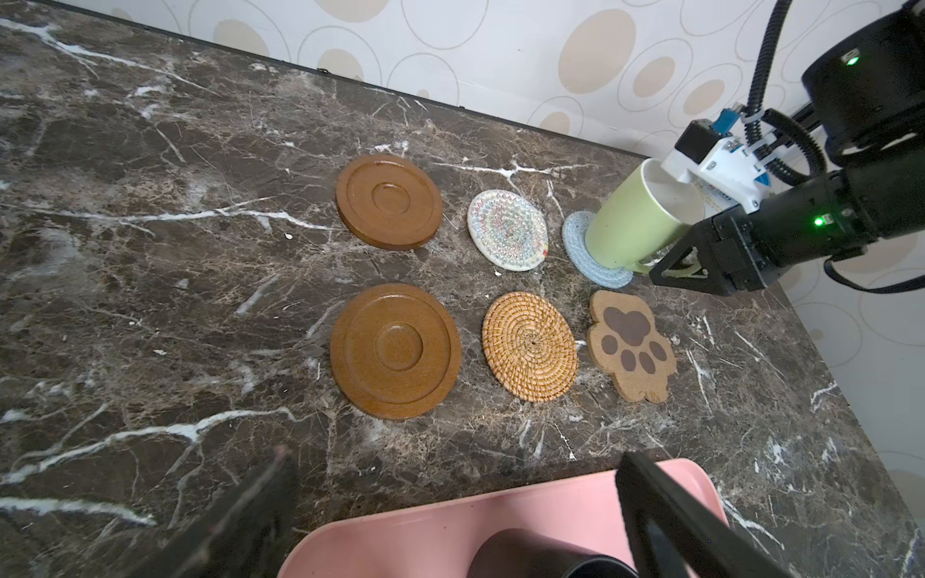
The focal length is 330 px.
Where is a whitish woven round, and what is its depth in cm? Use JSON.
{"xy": [507, 230], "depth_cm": 37.7}
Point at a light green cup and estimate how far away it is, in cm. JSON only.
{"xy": [630, 225], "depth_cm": 34.5}
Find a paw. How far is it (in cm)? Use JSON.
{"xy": [630, 345], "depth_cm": 36.8}
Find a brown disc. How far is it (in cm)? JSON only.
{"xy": [395, 350], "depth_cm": 27.6}
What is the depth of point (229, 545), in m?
0.066
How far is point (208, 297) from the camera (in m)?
0.249
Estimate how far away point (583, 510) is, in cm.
27.4
